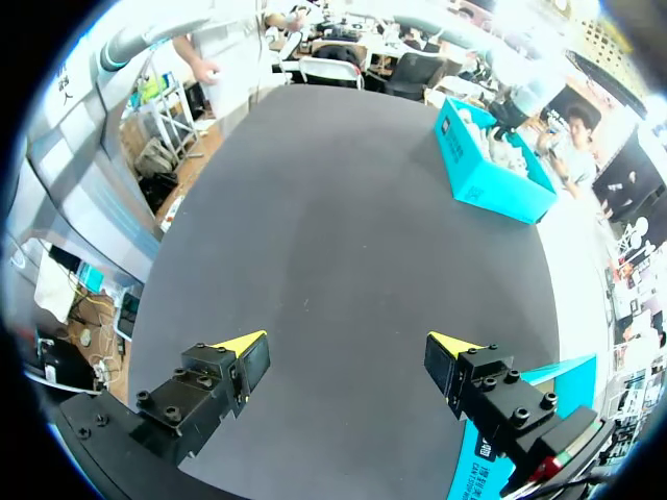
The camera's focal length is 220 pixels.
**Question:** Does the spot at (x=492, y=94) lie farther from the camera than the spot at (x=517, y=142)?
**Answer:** yes

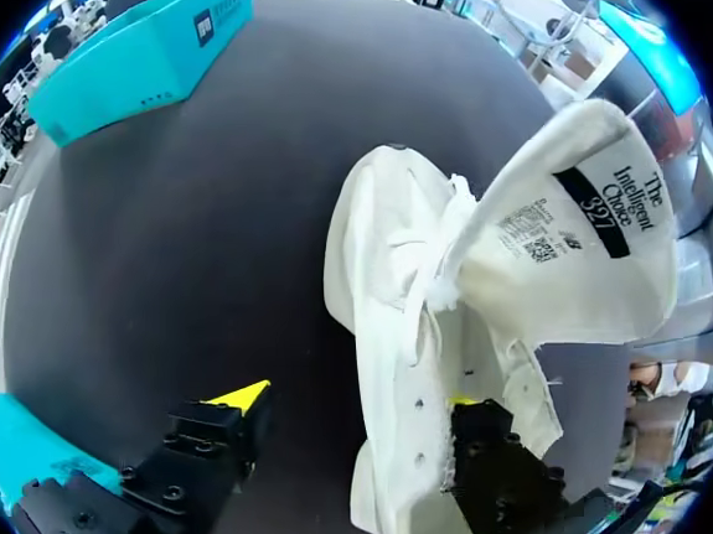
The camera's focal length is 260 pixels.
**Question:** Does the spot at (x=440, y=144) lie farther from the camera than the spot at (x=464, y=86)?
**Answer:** no

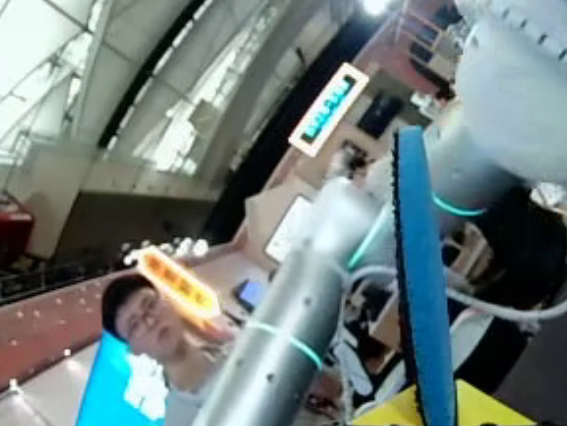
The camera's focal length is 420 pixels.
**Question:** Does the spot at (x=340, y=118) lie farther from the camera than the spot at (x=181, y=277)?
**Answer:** yes

